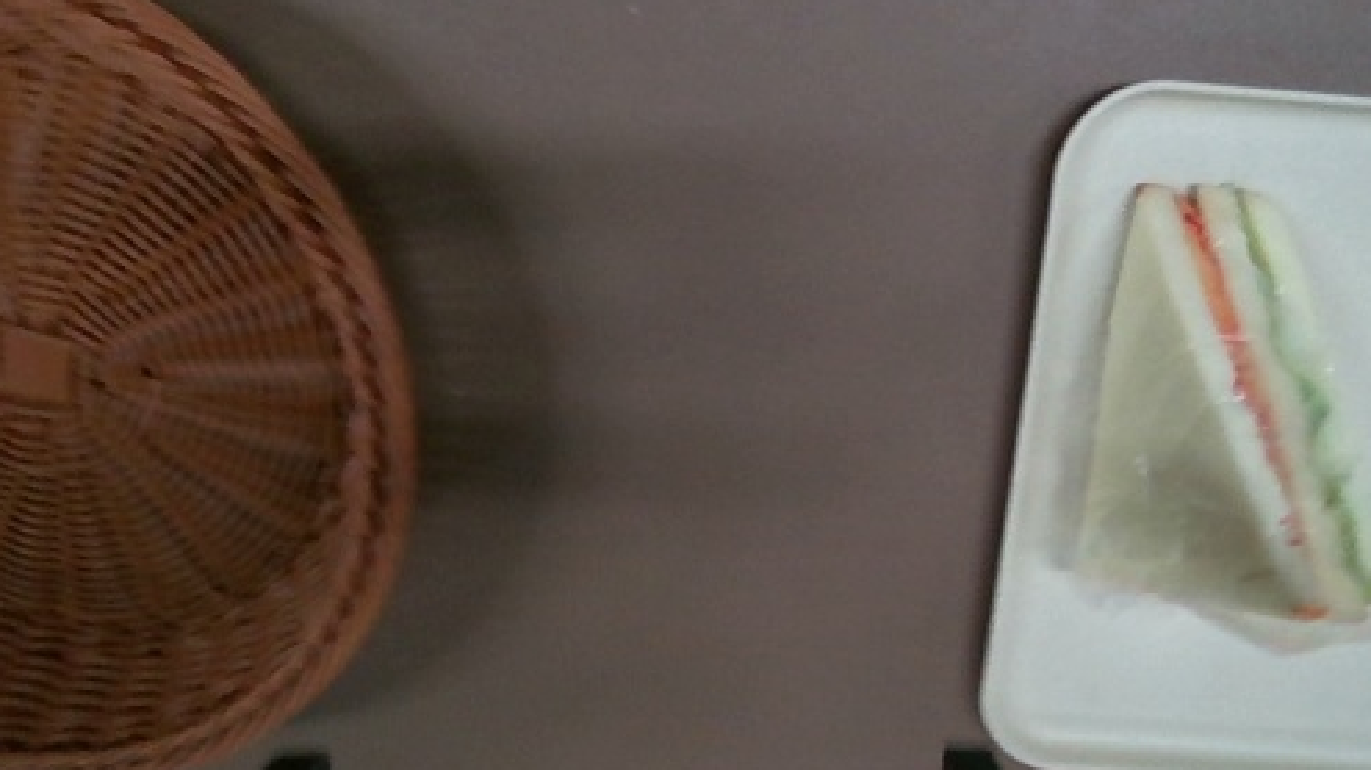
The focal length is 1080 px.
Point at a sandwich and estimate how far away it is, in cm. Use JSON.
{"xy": [1239, 405], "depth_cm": 34.4}
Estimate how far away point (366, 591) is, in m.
0.36
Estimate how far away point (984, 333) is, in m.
0.39
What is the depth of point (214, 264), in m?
0.37
